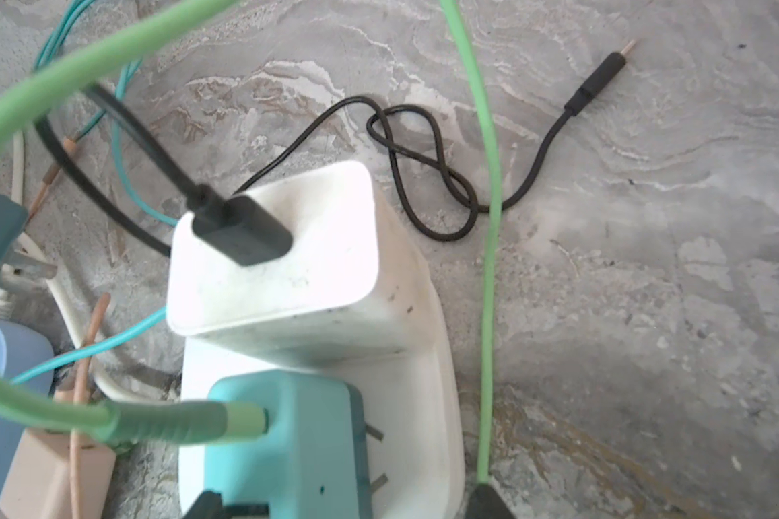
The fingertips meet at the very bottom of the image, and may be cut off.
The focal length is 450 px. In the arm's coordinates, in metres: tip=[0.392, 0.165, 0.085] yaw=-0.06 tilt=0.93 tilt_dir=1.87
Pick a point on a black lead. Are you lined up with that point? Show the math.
Black lead: pixel (463, 190)
Where the gripper would land if lowered straight down: (376, 500)
Gap right in the image: about 0.027 m
Gap up in the image: about 0.101 m
Image right, in the arm's axes = (cos(yaw), sin(yaw)) = (cos(-0.06), sin(-0.06)) = (0.998, -0.060)
Image up, in the arm's axes = (-sin(yaw), cos(yaw)) = (0.060, 0.998)
Move = gap right * image right + gap up * image up = 0.027 * (0.998, -0.060) + 0.101 * (0.060, 0.998) = (0.033, 0.099) m
Goal = tip + move = (0.392, 0.165) + (0.033, 0.099) = (0.425, 0.264) m
Distance to move = sqrt(0.033^2 + 0.099^2) = 0.104 m
Lined up (within 0.02 m)? 0.104 >= 0.02, so no
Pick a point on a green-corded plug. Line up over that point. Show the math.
Green-corded plug: pixel (287, 476)
Where the gripper would land if lowered straight down: (376, 500)
Gap right in the image: about -0.008 m
Gap up in the image: about 0.008 m
Image right, in the arm's axes = (cos(yaw), sin(yaw)) = (cos(-0.06), sin(-0.06)) = (0.998, -0.060)
Image up, in the arm's axes = (-sin(yaw), cos(yaw)) = (0.060, 0.998)
Move = gap right * image right + gap up * image up = -0.008 * (0.998, -0.060) + 0.008 * (0.060, 0.998) = (-0.008, 0.008) m
Goal = tip + move = (0.392, 0.165) + (-0.008, 0.008) = (0.384, 0.173) m
Distance to move = sqrt((-0.008)^2 + 0.008^2) = 0.011 m
Lined up already (within 0.02 m)? 0.011 < 0.02, so yes
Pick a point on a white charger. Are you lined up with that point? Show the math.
White charger: pixel (331, 239)
Where the gripper would land if lowered straight down: (376, 500)
Gap right in the image: about 0.008 m (measured in the arm's xy plane; from this camera angle, the point appears left of the landing spot)
Gap up in the image: about 0.051 m
Image right, in the arm's axes = (cos(yaw), sin(yaw)) = (cos(-0.06), sin(-0.06)) = (0.998, -0.060)
Image up, in the arm's axes = (-sin(yaw), cos(yaw)) = (0.060, 0.998)
Move = gap right * image right + gap up * image up = 0.008 * (0.998, -0.060) + 0.051 * (0.060, 0.998) = (0.011, 0.050) m
Goal = tip + move = (0.392, 0.165) + (0.011, 0.050) = (0.403, 0.215) m
Distance to move = sqrt(0.011^2 + 0.050^2) = 0.051 m
Lined up (within 0.02 m)? 0.051 >= 0.02, so no
